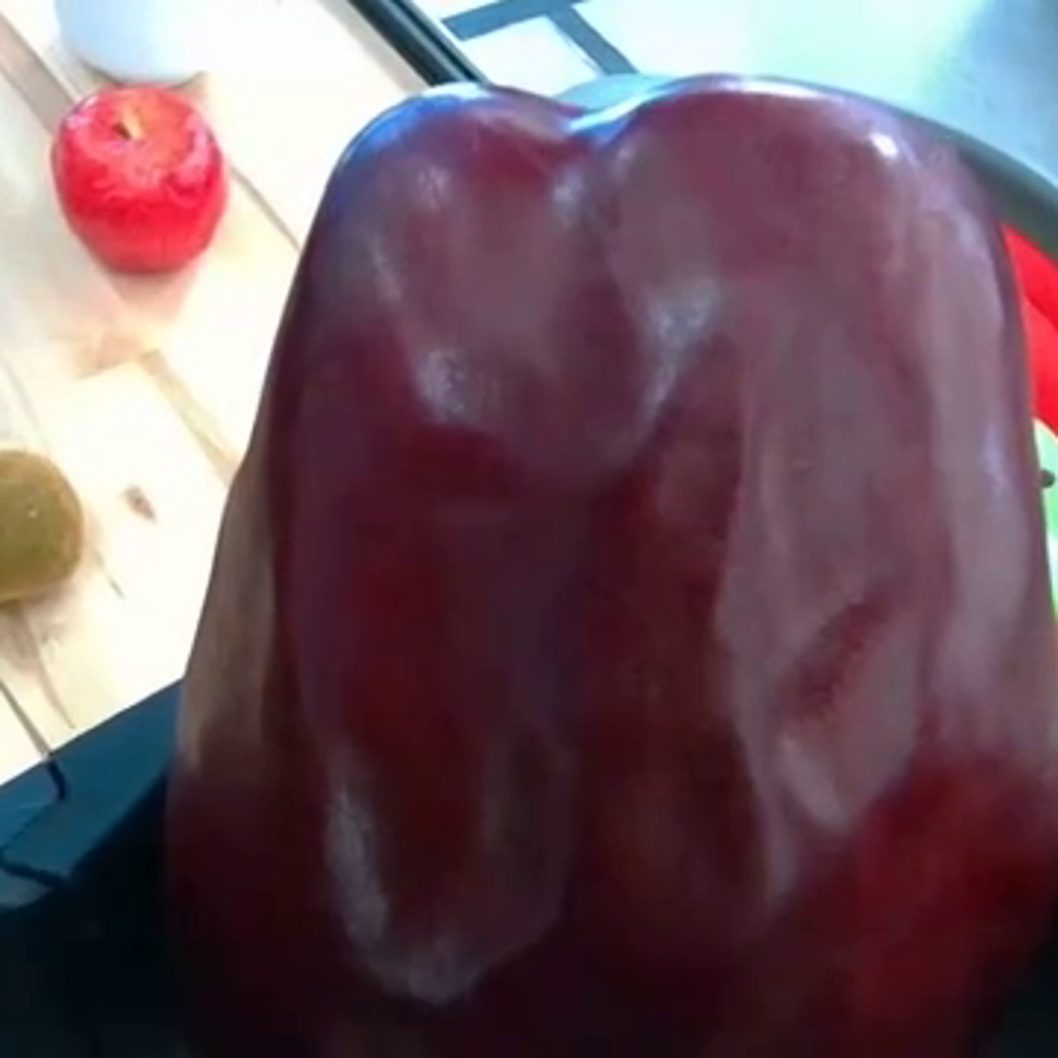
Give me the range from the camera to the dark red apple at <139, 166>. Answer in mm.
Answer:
About 414 millimetres from the camera.
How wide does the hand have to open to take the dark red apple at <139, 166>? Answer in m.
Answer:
Approximately 0.074 metres.
